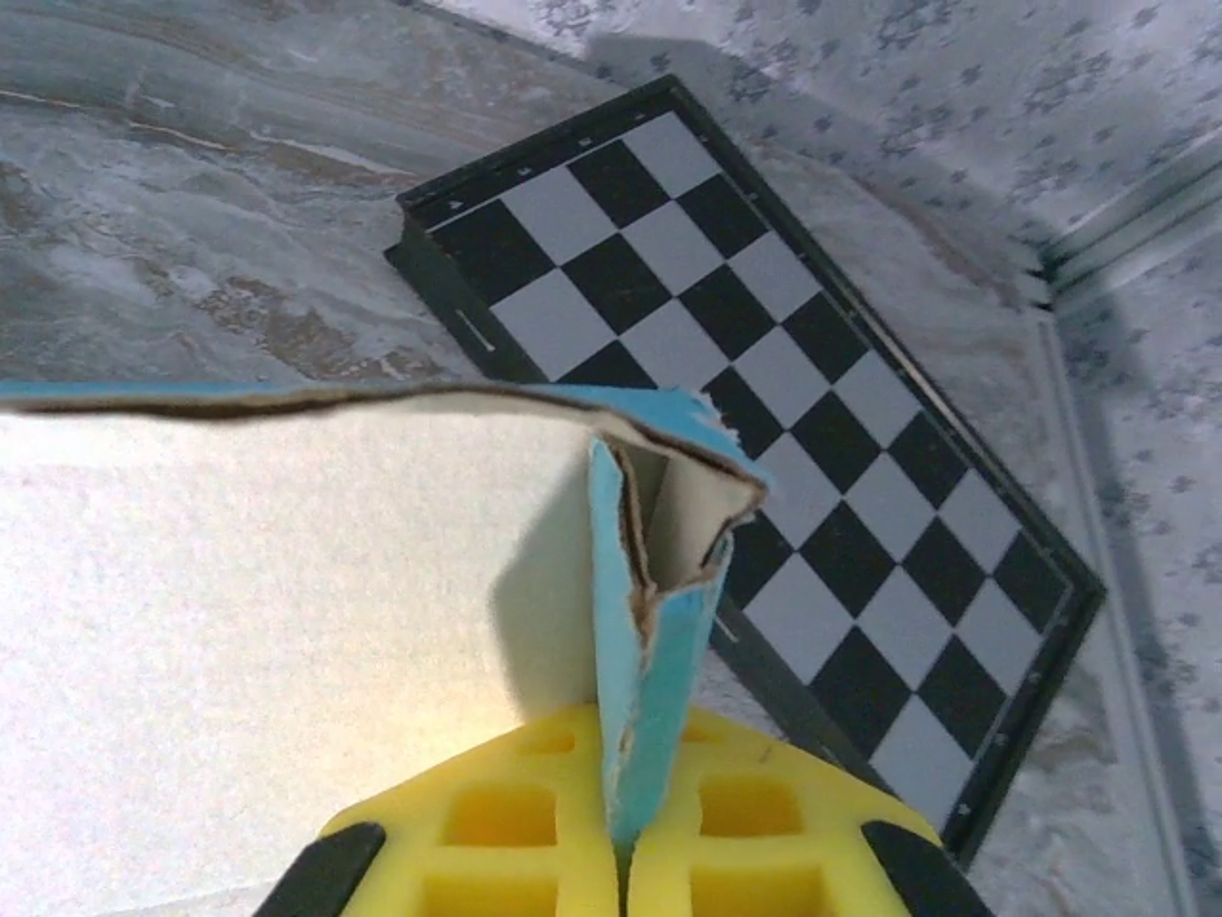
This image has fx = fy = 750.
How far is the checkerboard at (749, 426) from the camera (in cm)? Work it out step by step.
Real size: about 35.2 cm
Edge pixels: (516, 148), (1022, 750)
Size in the image = sqrt((1022 - 516)^2 + (750 - 148)^2) = 786 px
Distance from the camera = focal length * real size / size in the image = 750 * 35.2 / 786 = 33.6 cm
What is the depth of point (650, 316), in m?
0.33
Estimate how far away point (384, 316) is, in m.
0.33
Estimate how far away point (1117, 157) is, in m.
0.50
